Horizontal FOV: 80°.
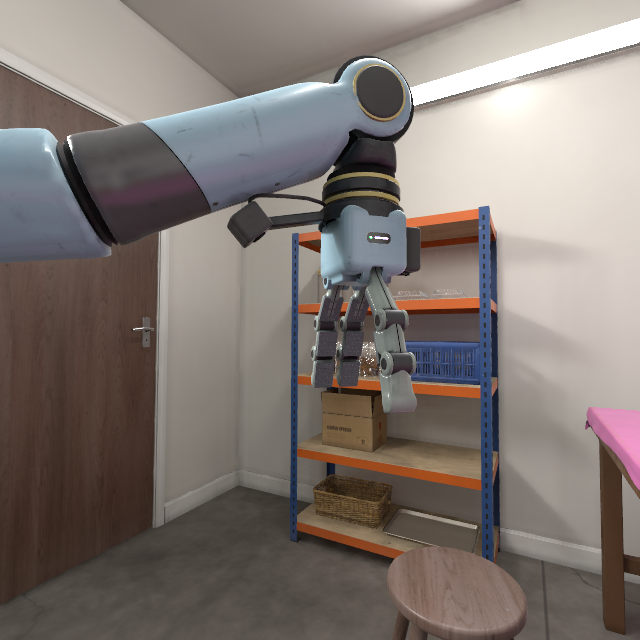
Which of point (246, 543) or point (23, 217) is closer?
point (23, 217)

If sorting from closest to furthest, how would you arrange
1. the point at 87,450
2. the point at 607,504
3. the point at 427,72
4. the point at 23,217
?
the point at 23,217 < the point at 607,504 < the point at 87,450 < the point at 427,72

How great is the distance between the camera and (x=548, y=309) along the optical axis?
1734 millimetres

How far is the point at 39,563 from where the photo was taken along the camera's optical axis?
151.1 cm

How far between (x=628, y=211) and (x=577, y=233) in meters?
0.193

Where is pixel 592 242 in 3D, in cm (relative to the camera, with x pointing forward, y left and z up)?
(166.4, -118.4, 33.7)

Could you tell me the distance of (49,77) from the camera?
5.088 ft

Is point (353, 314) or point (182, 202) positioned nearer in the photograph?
point (182, 202)

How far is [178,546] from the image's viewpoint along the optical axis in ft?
5.902

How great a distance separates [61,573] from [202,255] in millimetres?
1644

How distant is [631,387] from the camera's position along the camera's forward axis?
1584 mm

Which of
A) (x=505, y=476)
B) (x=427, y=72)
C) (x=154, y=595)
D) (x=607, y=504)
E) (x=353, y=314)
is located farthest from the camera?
(x=427, y=72)

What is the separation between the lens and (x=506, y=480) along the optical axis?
1792 mm

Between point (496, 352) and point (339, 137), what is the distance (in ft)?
5.837

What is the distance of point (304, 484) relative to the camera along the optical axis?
2295 mm

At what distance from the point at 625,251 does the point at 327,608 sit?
1849 millimetres

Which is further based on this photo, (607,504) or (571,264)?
(571,264)

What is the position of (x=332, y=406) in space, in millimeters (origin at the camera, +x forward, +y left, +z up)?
(1881, -61, -425)

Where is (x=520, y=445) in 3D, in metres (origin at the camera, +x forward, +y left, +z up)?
(1.769, -0.926, -0.580)

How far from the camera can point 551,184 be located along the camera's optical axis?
1.745 meters

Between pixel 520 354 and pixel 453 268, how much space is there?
517mm

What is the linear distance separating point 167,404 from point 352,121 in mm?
2055

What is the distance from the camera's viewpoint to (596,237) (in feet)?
5.439
